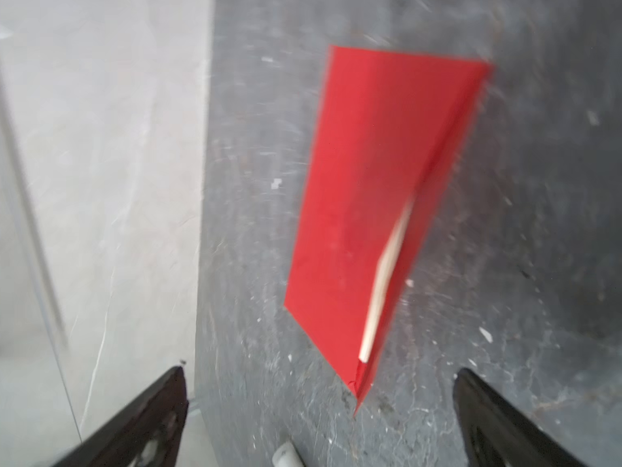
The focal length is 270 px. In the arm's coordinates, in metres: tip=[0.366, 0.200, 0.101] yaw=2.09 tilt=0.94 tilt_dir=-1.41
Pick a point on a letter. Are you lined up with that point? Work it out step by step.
Letter: at (386, 276)
Spot straight below the gripper: (445, 303)
Error right in the picture ≈ -0.039 m
Error up in the picture ≈ 0.004 m
Picture right, in the arm's axes = (cos(yaw), sin(yaw)) = (cos(2.09), sin(2.09)) = (-0.496, 0.868)
Picture up, in the arm's axes = (-sin(yaw), cos(yaw)) = (-0.868, -0.496)
Move = error right * picture right + error up * picture up = -0.039 * (-0.496, 0.868) + 0.004 * (-0.868, -0.496) = (0.016, -0.036) m
Target = tip + move = (0.366, 0.200) + (0.016, -0.036) = (0.382, 0.164) m
Length of the move = sqrt(0.016^2 + (-0.036)^2) = 0.039 m
Lined up (within 0.02 m)? 0.039 >= 0.02, so no
